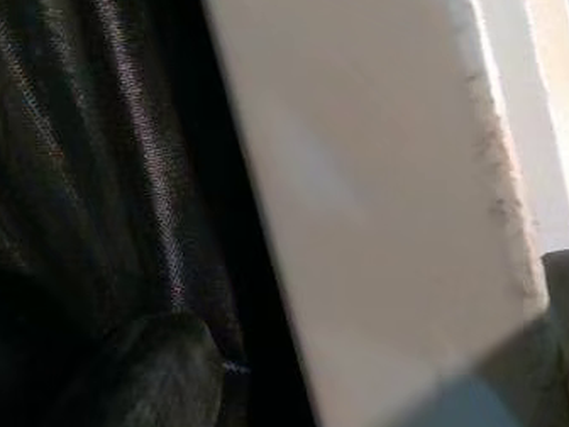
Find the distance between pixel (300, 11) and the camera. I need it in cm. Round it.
8 cm.
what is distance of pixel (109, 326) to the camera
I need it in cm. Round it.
9 cm.
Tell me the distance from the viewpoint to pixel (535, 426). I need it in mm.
80 mm.
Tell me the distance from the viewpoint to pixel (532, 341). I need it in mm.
79 mm.
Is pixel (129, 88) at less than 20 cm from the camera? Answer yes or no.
Yes.
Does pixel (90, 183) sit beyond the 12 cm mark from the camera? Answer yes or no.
No.
